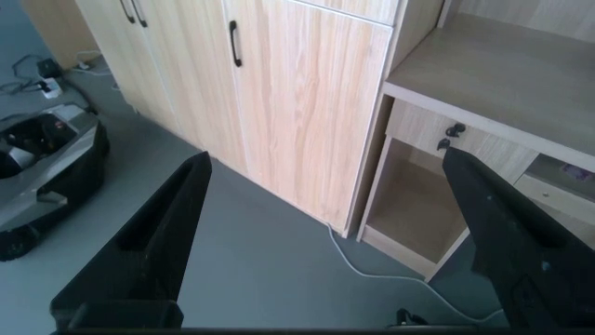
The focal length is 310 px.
Compare the depth of the point at x=117, y=100 and the point at x=573, y=88. Which is farther? point at x=117, y=100
Let me check the distance from the point at x=99, y=88 to the point at x=222, y=230. Measure in centimeters. Number only. 111
i need the depth for the point at x=428, y=274
Measure in centimeters. Number only. 97
Determine the additional camera distance of the point at x=99, y=88 over the point at x=102, y=151. Measure in centimeters. Number only. 38
How far away from the viewer does the point at x=222, y=230 sit (centimeters)? Number only. 110
Tell me how far into the scene the point at x=398, y=170 sits, measured from the camera. Measure in centimeters. Number only. 103
Can you estimate how far the point at x=102, y=151 is from the point at x=398, y=170 (centimeters)? Number only. 113
